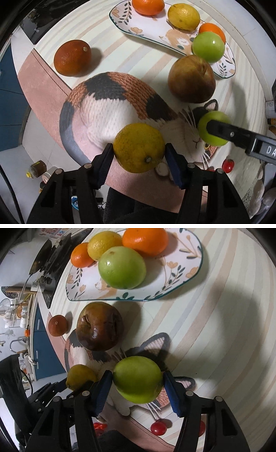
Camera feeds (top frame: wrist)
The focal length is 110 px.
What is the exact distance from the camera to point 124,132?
0.104m

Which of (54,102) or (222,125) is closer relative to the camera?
(222,125)

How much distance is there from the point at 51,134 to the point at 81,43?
147 millimetres

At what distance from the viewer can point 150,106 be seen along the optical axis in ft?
0.482

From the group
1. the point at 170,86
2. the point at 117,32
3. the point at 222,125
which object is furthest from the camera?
the point at 117,32

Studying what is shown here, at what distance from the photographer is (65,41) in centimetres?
13.2

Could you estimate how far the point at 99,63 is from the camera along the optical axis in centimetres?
14.0

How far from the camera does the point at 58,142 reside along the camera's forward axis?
13.3 cm

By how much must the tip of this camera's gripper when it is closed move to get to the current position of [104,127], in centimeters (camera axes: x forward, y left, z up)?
(1.0, 4.7, 2.1)

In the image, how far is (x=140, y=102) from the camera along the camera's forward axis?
0.478 ft

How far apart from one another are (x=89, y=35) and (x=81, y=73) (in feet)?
0.274

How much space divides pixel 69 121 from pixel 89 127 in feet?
0.112

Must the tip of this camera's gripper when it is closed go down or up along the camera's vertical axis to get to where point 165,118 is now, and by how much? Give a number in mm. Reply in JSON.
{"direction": "up", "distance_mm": 32}

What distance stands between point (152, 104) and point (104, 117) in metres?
0.069

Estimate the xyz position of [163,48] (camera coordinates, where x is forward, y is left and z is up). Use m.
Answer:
(0.150, -0.043, 0.119)

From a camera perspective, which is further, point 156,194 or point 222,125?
point 156,194

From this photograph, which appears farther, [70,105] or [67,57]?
[70,105]

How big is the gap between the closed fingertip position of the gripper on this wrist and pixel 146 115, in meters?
0.042

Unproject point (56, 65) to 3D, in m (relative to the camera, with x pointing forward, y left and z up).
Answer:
(0.093, 0.105, 0.066)

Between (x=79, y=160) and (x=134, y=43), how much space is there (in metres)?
0.207

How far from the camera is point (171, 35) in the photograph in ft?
0.474

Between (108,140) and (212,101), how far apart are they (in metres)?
0.190

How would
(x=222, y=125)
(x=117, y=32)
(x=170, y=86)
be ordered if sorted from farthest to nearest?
(x=117, y=32), (x=170, y=86), (x=222, y=125)

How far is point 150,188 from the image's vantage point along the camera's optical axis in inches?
5.77

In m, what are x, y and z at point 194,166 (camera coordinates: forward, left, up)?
(0.068, -0.043, -0.038)

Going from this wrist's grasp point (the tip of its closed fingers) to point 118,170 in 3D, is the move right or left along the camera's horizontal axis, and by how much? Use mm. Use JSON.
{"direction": "left", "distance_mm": 30}

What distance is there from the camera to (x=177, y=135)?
0.495 ft
